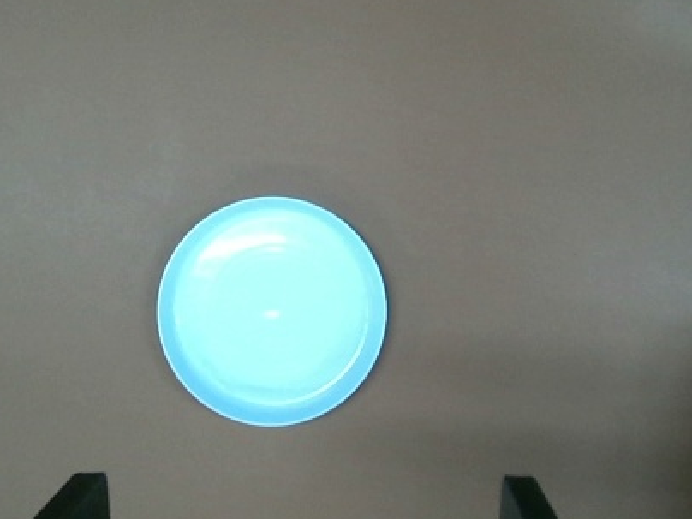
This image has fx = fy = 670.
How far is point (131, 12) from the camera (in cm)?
56.1
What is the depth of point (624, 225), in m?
0.561
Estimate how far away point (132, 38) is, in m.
0.560
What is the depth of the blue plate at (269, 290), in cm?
54.4
